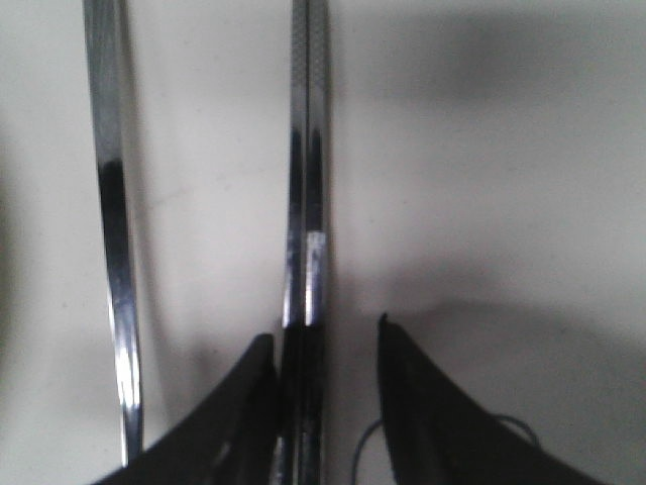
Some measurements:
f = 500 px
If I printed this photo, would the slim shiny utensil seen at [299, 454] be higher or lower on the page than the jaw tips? lower
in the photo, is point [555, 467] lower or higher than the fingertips lower
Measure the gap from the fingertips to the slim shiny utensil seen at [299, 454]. 0.027 m
